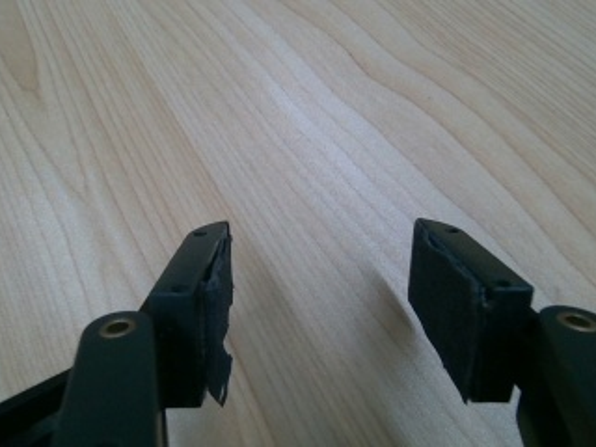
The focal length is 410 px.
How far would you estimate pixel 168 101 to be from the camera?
0.141 meters

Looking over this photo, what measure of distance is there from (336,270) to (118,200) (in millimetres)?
70

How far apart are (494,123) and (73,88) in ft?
0.491

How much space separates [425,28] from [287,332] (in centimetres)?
13.0

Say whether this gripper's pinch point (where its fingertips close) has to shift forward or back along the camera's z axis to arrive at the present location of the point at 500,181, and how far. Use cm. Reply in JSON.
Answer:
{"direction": "forward", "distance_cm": 2.0}

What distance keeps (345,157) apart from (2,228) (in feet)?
0.355

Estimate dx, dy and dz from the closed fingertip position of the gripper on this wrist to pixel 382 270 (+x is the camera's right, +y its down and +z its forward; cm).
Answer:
(1.9, 0.5, 0.5)

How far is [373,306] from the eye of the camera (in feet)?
0.372

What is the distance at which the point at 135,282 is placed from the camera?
113 mm

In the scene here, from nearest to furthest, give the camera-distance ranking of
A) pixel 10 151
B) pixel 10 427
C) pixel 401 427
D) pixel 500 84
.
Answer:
1. pixel 10 427
2. pixel 401 427
3. pixel 10 151
4. pixel 500 84

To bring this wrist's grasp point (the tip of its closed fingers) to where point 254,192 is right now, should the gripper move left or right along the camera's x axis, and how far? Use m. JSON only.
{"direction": "left", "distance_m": 0.020}

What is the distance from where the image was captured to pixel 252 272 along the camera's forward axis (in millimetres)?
116

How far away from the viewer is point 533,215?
0.419ft

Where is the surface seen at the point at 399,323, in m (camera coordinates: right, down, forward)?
(0.028, 0.027, 0.112)

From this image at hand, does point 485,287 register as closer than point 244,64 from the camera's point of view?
Yes

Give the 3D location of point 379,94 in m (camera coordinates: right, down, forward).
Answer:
(0.029, -0.046, 0.146)

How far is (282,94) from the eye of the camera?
144 mm

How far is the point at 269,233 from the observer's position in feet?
0.397

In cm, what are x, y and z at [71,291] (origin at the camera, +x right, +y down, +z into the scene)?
(-6.4, 1.9, 11.1)

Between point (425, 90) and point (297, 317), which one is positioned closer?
point (297, 317)

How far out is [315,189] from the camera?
0.128 meters

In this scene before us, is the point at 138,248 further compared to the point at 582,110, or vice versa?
the point at 582,110

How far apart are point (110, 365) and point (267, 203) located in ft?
0.249

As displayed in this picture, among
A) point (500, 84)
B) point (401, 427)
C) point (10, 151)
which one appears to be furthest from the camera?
point (500, 84)

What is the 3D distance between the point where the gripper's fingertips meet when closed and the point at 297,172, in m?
0.032

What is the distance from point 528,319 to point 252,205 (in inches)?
3.16

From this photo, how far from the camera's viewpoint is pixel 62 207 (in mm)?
122
